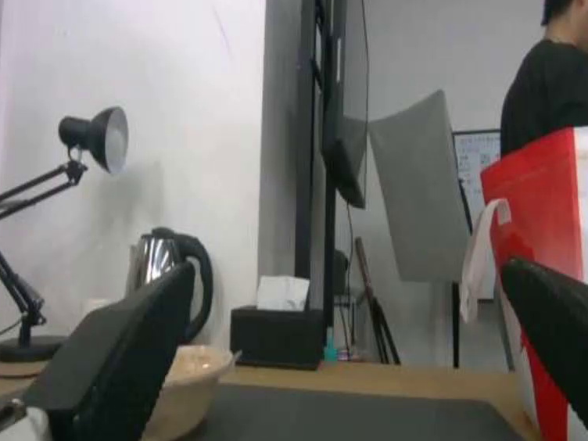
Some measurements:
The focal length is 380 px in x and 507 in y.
- Estimate how far point (63,238) lies from point (18,197) in the physical scene. Reply in plain English.
- Approximately 173 mm.
- What's the distance from my viewpoint to point (63,238)? Reply in plain English.
- 1130 mm, roughly.
- Seen from the camera, which is farther off, point (287,55) or point (295,355)? Reply in plain English.
- Farther: point (287,55)
